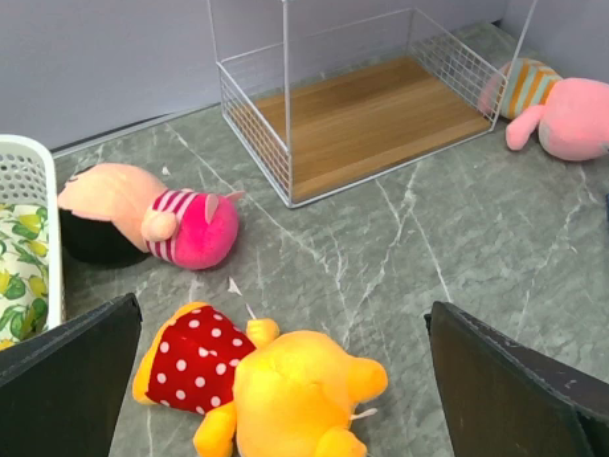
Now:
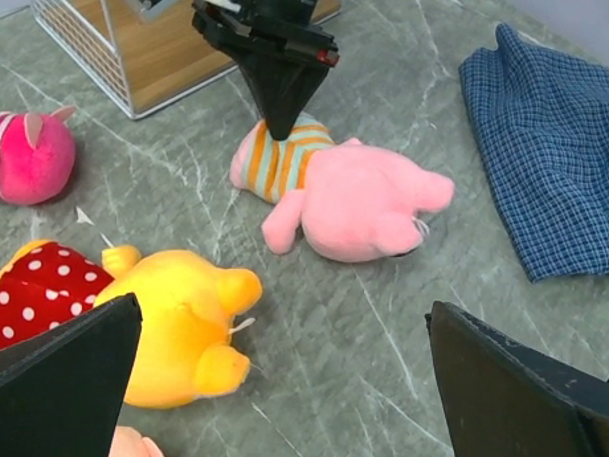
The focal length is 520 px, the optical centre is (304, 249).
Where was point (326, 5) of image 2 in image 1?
[476, 126]
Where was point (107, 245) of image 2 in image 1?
[251, 316]
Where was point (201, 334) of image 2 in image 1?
[327, 414]
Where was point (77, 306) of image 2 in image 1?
[222, 366]
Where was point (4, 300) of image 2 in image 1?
[164, 349]
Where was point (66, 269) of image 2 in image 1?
[218, 332]
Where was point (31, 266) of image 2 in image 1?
[190, 324]
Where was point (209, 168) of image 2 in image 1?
[350, 261]
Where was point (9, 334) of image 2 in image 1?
[162, 380]
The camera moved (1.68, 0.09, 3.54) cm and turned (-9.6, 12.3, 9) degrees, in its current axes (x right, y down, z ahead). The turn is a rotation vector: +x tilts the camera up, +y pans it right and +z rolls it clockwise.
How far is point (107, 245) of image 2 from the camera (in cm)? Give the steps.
Match in image 1: (251, 316)
Lens distortion: small
With the camera's turn undone = (251, 316) rotated by (9.6, -12.3, -9) degrees = (140, 246)
Parallax in x = 140 − 107 = 33 px
Pixels from centre = 140 − 304 = -164 px
Depth = (focal length × move right − pixels from centre × move ahead) / parallax = (520 × 1.68 − (-164) × 3.54) / 33 = (873.6 − (-580.56)) / 33 = 1454.16 / 33 = 44.1 cm
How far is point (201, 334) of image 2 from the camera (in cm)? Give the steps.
Match in image 1: (327, 414)
Lens distortion: small
With the camera's turn undone = (327, 414) rotated by (9.6, -12.3, -9) degrees = (234, 326)
Parallax in x = 234 − 201 = 33 px
Pixels from centre = 234 − 304 = -70 px
Depth = (focal length × move right − pixels from centre × move ahead) / parallax = (520 × 1.68 − (-70) × 3.54) / 33 = (873.6 − (-247.8)) / 33 = 1121.4 / 33 = 34.0 cm
